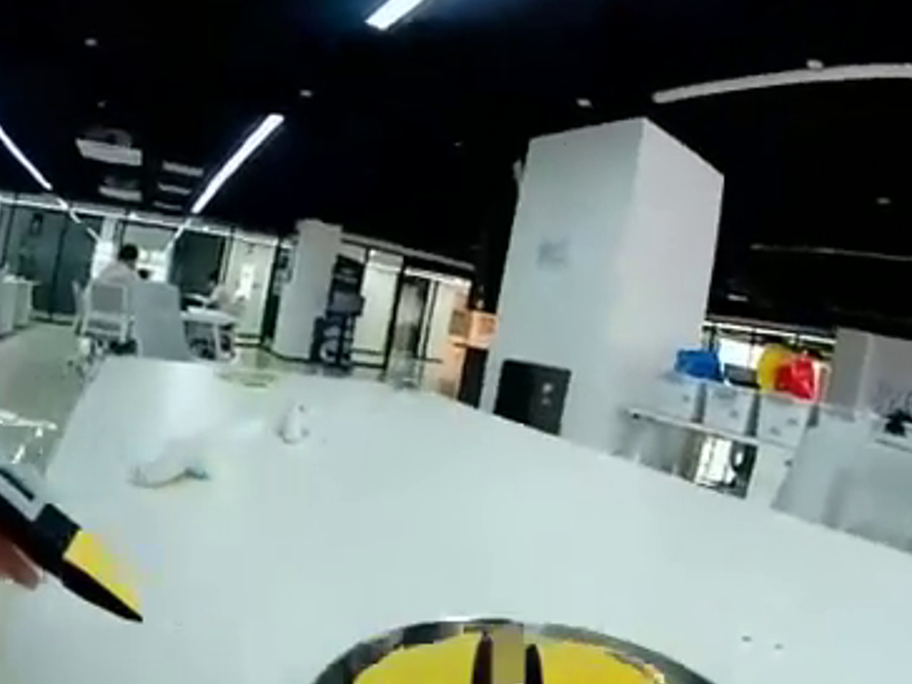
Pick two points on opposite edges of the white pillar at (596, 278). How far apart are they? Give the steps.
Real size ≈ 137.5 cm
Opposite edges: (508, 263), (705, 298)
Size in pixels = √((705 - 508)² + (298 - 263)²) = 200 px
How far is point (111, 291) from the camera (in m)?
3.966
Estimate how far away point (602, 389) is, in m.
2.912
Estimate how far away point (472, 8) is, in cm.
233.6
